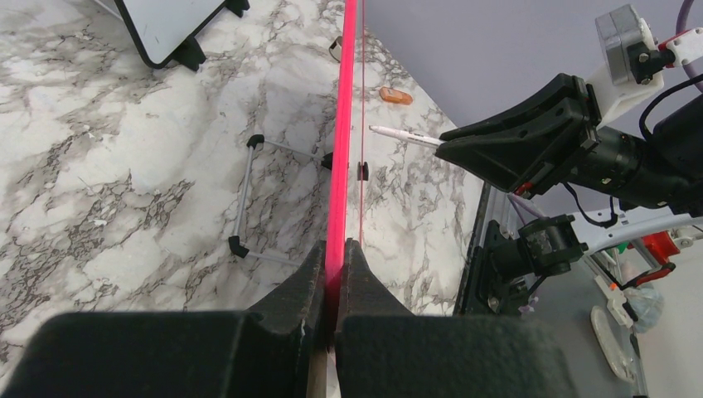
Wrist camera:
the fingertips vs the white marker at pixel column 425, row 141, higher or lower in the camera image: lower
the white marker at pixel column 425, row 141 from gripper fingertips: 9 inches
